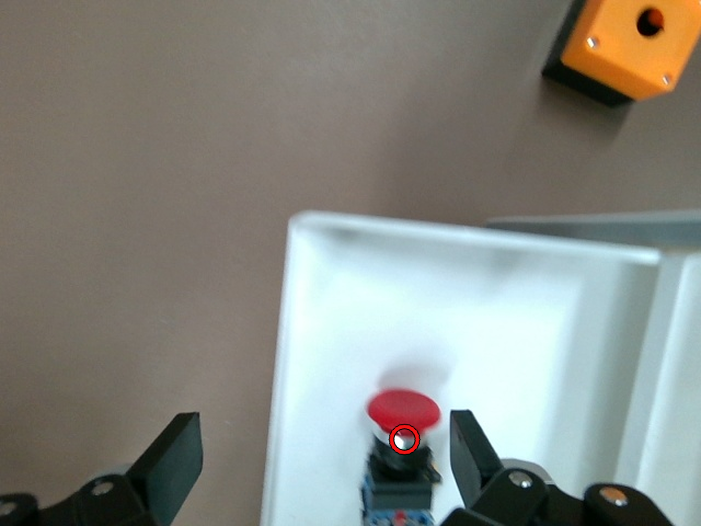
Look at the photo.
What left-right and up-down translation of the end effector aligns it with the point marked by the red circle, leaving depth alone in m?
right by 0.037m, down by 0.033m

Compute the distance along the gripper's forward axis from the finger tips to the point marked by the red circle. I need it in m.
0.043m

